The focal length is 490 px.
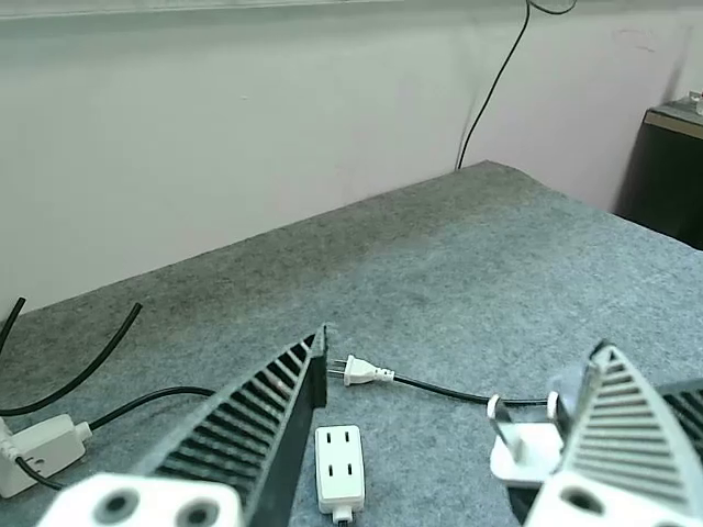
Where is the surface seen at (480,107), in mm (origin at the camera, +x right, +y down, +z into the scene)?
(202, -248, 783)

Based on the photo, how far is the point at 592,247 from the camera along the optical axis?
62.6 centimetres

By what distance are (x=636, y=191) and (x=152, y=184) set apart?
3.991 ft

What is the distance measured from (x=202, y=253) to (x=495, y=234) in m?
0.37

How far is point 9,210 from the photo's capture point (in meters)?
0.46

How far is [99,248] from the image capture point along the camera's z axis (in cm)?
52.5

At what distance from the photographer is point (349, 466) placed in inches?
13.52

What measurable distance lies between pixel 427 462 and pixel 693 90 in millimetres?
1261

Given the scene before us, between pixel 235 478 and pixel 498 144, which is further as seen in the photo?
pixel 498 144

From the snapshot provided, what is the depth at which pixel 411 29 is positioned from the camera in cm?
63.2

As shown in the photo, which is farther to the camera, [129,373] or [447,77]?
[447,77]

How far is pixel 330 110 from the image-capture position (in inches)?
24.27

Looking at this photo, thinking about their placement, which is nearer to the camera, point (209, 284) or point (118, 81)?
point (118, 81)

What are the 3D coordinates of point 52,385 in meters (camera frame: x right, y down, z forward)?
(-0.254, 0.103, 0.422)

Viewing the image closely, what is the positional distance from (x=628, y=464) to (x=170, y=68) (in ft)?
1.69

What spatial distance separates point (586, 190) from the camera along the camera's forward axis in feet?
3.67

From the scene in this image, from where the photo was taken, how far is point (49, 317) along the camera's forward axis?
49.6 centimetres

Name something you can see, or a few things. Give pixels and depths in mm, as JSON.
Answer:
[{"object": "pale wall", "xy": [276, 132], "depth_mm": 587}]
